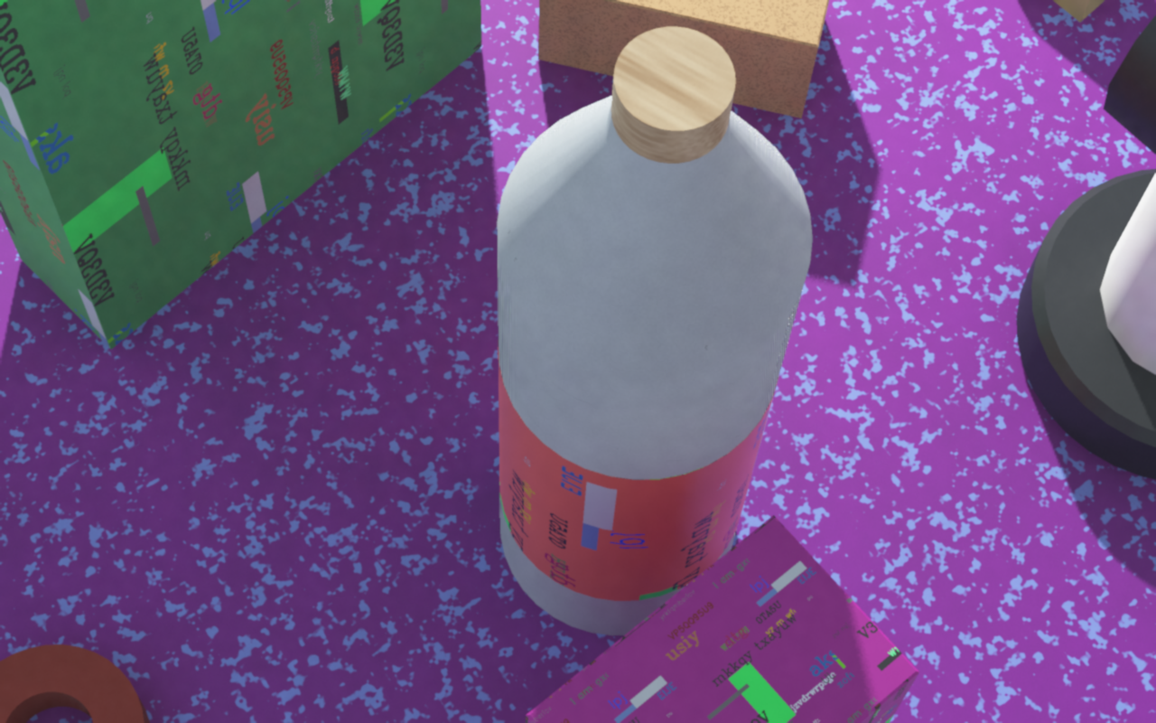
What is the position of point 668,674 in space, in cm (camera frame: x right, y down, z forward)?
(2.6, 8.9, 61.7)

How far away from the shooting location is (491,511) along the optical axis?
2.668 feet

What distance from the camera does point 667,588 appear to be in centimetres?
75.4

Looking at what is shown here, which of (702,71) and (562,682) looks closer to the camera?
(702,71)

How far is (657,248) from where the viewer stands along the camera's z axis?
1.832 ft

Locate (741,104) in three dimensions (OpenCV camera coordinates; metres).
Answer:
(0.067, -0.106, 0.890)

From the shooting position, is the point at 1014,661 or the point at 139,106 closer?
the point at 139,106

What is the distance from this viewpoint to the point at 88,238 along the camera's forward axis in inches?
30.05

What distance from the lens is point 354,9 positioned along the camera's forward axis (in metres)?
0.794

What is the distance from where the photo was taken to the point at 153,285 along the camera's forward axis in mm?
825

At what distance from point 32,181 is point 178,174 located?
6.3 cm

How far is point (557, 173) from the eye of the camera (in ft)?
1.880

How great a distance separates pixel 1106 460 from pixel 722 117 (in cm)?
35.3

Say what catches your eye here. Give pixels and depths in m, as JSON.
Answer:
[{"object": "bottle", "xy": [640, 333], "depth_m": 0.575}]

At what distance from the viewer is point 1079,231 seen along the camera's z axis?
0.831m

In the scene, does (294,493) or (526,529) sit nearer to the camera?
(526,529)

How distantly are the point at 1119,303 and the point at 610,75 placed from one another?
231mm

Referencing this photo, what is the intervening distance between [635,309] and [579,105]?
33.1 cm
